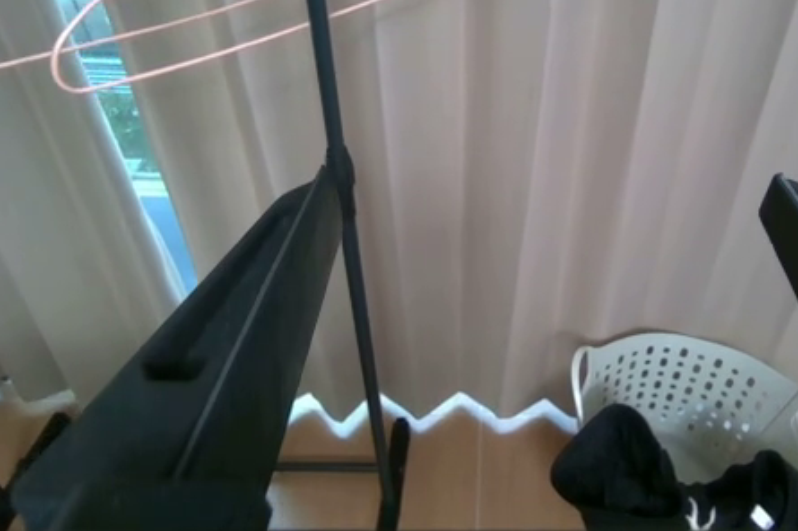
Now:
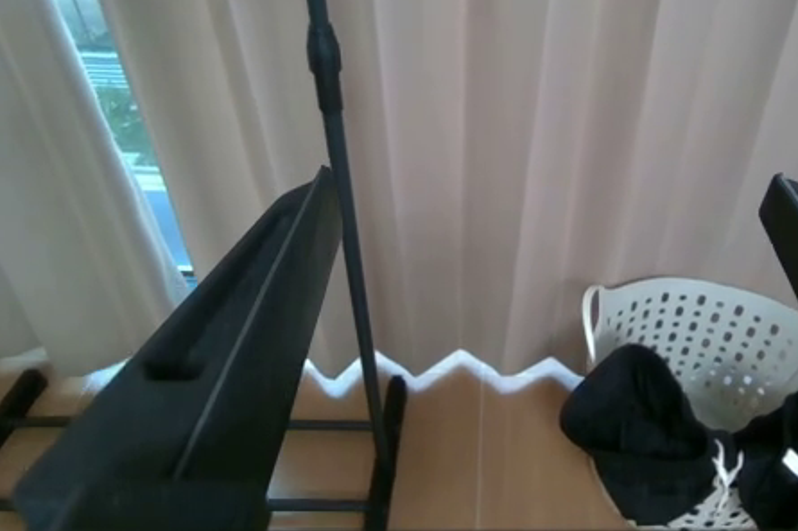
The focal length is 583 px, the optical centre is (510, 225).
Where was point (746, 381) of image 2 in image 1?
[726, 426]
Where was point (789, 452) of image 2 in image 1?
[757, 509]
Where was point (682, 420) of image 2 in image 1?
[661, 477]
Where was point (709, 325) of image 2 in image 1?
[691, 375]
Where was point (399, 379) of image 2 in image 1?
[402, 421]
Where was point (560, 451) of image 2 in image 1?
[552, 490]
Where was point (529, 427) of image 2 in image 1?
[525, 470]
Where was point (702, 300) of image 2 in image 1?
[684, 352]
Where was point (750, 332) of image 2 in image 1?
[729, 383]
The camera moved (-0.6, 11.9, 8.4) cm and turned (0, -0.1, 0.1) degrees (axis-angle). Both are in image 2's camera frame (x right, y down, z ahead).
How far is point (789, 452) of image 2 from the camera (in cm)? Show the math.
In image 1: (757, 509)
Lens distortion: small
With the camera's turn undone = (757, 509) rotated by (0, 0.1, -0.1) degrees = (759, 509)
Parallax in y = 509 − 452 = 57 px
Pixels from centre = 509 − 225 = 284 px
Depth = (focal length × move down − pixels from centre × move ahead) ÷ parallax = (583 × 11.9 − 284 × 8.4) ÷ 57 = (6937.7 − 2385.6) ÷ 57 = 4552.1 ÷ 57 = 79.9 cm
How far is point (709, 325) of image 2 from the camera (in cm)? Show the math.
In image 1: (691, 375)
Lens distortion: small
With the camera's turn undone = (691, 375) rotated by (0, 0.1, -0.1) degrees = (692, 375)
Parallax in y = 375 − 325 = 50 px
Pixels from centre = 375 − 225 = 150 px
Depth = (focal length × move down − pixels from centre × move ahead) ÷ parallax = (583 × 11.9 − 150 × 8.4) ÷ 50 = (6937.7 − 1260) ÷ 50 = 5677.7 ÷ 50 = 113.6 cm
